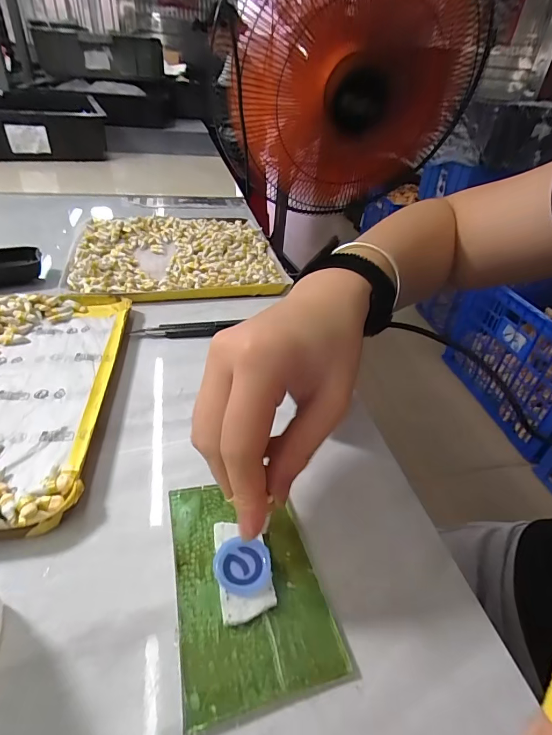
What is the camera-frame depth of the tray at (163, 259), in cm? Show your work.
Opposite edges: (63, 284), (286, 274)
Real size across the view ≈ 27.7 cm
Size in pixels = √((286 − 63)² + (284 − 274)²) = 223 px
Focal length ≈ 390 px
Depth = focal length × real size ÷ size in pixels = 390 × 27.7 ÷ 223 = 48.4 cm
